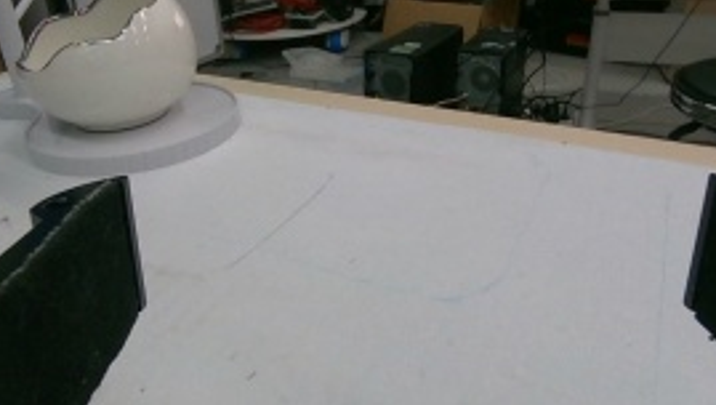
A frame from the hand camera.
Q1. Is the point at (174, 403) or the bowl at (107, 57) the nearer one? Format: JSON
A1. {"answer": "point at (174, 403)"}

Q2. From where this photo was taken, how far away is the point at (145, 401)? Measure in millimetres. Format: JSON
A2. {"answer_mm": 233}

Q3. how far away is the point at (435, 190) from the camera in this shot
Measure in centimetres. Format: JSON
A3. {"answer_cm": 36.8}

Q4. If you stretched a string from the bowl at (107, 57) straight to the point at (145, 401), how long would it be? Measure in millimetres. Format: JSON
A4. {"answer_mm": 254}

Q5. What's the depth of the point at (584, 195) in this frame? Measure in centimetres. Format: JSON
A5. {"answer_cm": 35.2}

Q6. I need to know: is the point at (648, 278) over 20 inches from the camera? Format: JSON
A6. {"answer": false}

